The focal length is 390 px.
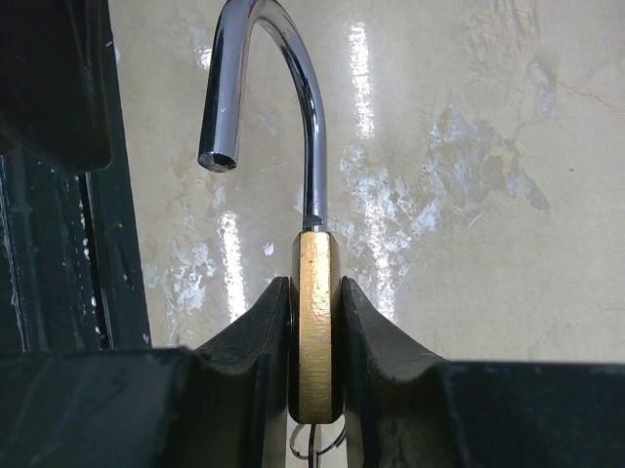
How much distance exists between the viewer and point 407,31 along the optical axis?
30.7 cm

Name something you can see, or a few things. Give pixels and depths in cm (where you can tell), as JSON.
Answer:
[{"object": "brass padlock", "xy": [314, 322], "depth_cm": 10.2}, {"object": "thin key ring", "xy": [317, 447]}]

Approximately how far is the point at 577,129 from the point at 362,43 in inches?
7.39

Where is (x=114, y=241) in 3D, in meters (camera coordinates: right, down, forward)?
(-0.172, 0.001, 0.319)

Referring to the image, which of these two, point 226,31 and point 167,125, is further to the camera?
point 167,125

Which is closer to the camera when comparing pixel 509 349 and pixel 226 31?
pixel 226 31

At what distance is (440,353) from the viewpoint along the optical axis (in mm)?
316

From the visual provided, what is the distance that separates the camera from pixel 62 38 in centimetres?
9.1

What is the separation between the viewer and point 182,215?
0.315 metres

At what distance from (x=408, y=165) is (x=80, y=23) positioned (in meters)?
0.254

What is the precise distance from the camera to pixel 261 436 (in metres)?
0.061

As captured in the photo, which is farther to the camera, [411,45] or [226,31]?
[411,45]

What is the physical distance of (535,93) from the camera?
1.009 ft

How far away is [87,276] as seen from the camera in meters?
0.314

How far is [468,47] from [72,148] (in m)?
0.307

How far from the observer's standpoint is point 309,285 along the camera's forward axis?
105 millimetres

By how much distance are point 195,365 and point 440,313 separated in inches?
12.03

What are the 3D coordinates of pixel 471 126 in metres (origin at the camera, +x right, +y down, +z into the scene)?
(0.122, -0.092, 0.309)
